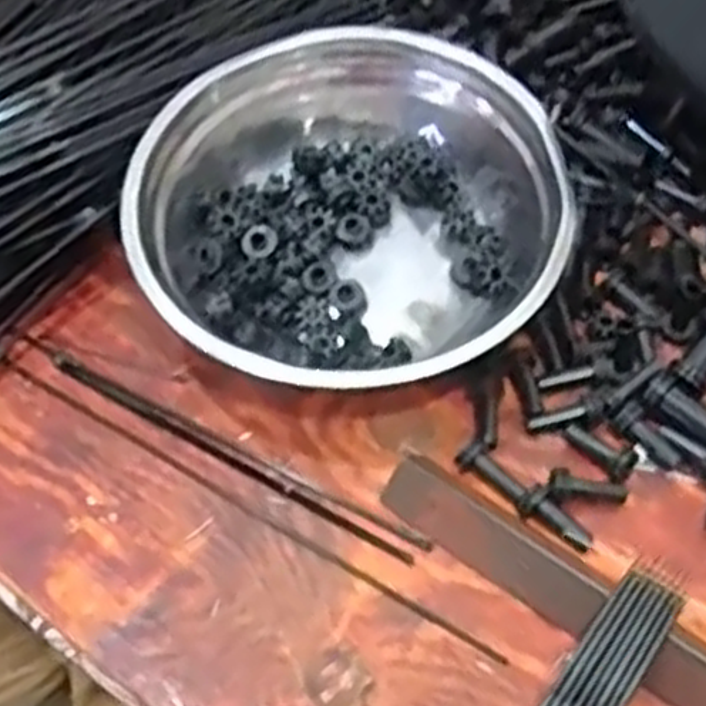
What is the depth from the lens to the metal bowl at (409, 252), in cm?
52.9
